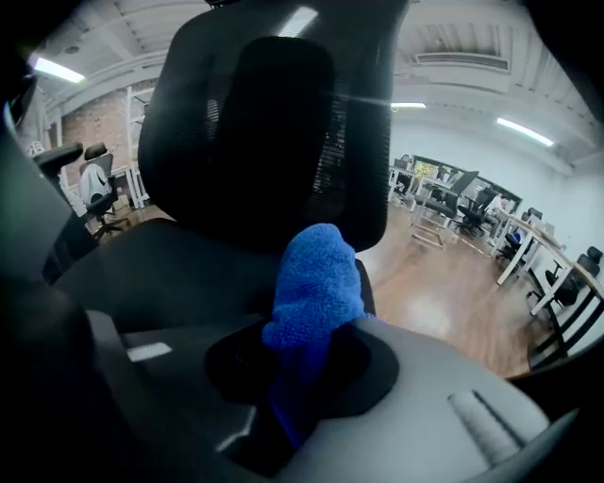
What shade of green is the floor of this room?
It's brown, not green.
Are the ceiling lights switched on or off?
The ceiling lights are switched on.
Quick one: depth of the cloth located at (317,283) (meters)?
approximately 0.087 m
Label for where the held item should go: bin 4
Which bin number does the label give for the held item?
Bin 4
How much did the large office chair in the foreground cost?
The photo can't tell us what the chair cost.
Checking: how far is point (384,262) from my camera right now (meters)?
approximately 1.078 m
